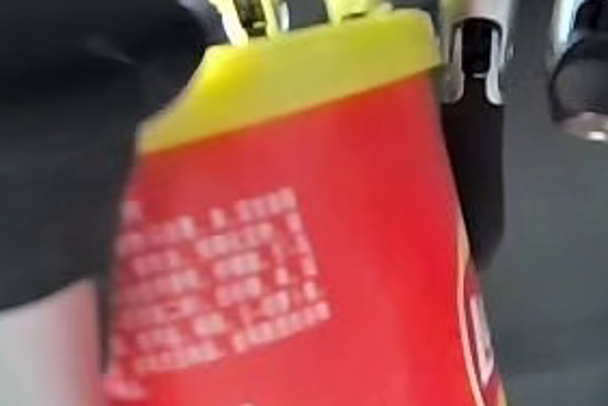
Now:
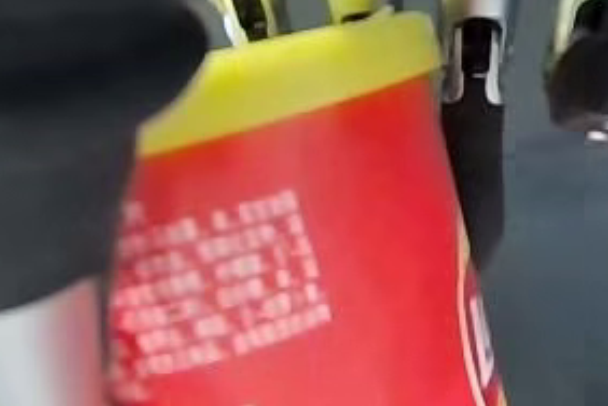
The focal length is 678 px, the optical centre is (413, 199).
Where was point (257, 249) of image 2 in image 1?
moved
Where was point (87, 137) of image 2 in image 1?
on the gripper
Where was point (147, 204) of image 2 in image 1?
moved
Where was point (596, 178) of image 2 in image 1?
out of view
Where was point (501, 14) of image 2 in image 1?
on the gripper
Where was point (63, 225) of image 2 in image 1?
on the gripper
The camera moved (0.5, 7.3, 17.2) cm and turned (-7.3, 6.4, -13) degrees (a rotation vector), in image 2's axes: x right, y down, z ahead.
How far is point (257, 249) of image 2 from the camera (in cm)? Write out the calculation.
Match in image 1: it moved, so can't triangulate
Estimated depth ~ 8.1 cm
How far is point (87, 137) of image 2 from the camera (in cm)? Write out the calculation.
Match in image 1: it moves with the camera, so can't triangulate
Estimated depth ~ 5.5 cm
